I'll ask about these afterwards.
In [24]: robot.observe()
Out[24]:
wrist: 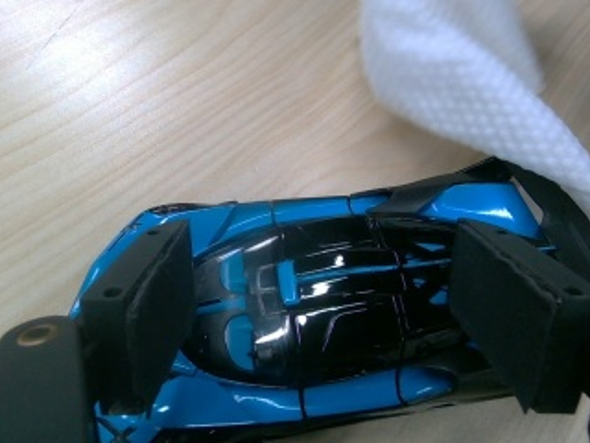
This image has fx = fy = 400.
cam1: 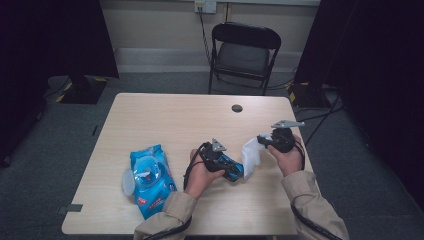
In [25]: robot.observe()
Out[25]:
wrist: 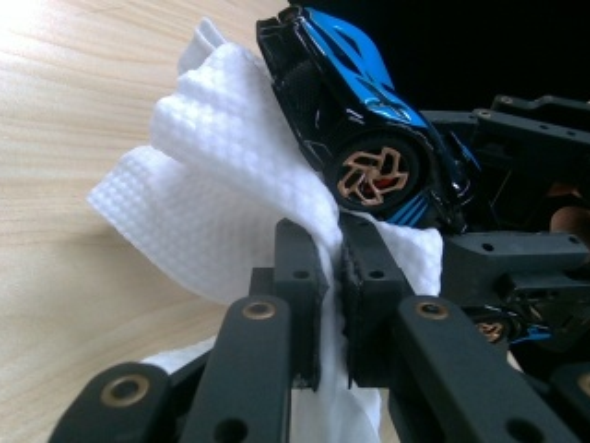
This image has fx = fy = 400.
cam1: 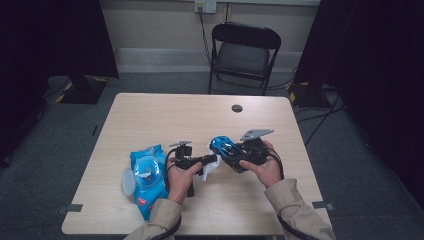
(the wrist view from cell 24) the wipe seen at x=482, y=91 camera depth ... 9.6cm.
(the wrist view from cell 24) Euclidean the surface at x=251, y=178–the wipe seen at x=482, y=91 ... 8.7cm.
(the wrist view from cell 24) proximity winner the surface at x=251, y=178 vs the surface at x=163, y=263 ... The surface at x=163, y=263.
